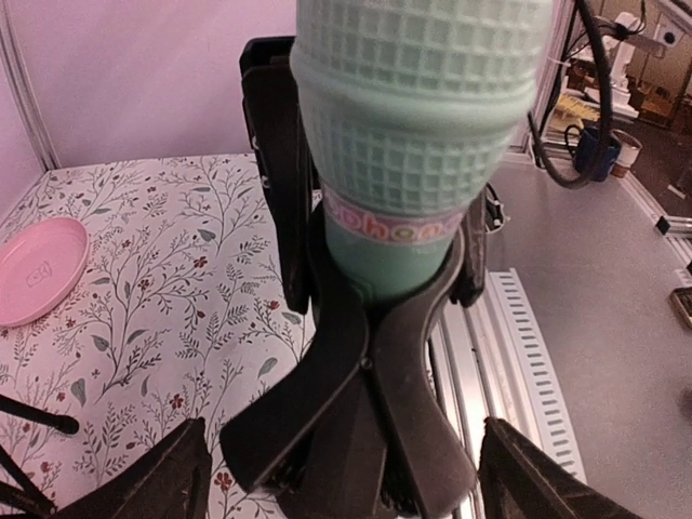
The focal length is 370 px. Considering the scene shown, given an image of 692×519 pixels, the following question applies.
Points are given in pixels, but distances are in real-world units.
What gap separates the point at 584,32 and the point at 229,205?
65.5 centimetres

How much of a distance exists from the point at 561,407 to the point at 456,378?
0.378 feet

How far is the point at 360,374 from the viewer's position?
0.08 meters

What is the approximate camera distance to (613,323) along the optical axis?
369mm

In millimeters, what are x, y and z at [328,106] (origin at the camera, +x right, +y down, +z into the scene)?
(-2, -23, 53)

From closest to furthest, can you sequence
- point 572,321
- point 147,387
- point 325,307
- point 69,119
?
point 325,307 → point 147,387 → point 572,321 → point 69,119

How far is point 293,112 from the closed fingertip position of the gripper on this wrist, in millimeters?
99

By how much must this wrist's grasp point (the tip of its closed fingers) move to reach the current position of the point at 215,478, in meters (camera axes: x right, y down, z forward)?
(-0.105, 0.133, 0.160)

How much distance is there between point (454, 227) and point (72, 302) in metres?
0.47

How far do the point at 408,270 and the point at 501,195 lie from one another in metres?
0.53

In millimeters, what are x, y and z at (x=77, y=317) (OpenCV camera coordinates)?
(-316, 74, 356)

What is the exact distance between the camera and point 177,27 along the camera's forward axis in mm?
488

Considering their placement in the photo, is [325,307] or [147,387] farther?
[147,387]

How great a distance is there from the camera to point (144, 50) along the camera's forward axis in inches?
19.99

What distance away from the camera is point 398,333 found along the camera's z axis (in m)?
0.08

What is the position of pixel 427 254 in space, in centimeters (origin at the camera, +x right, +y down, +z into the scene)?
(1.9, 0.0, 8.1)

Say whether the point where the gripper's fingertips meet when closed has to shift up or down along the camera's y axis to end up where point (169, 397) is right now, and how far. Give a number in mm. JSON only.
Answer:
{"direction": "down", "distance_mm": 82}

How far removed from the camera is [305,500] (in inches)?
2.46

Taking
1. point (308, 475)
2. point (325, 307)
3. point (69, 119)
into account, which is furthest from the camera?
point (69, 119)

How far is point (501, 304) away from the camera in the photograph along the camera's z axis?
392mm

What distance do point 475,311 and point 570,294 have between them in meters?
0.14

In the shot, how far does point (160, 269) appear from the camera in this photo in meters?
0.41

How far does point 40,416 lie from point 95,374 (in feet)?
0.30

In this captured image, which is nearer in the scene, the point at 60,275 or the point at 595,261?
the point at 60,275

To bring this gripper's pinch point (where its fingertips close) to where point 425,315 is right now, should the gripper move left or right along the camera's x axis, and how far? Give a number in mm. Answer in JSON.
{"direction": "right", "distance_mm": 19}

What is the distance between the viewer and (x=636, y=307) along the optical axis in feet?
1.27

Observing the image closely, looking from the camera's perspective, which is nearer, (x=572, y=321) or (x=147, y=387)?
(x=147, y=387)
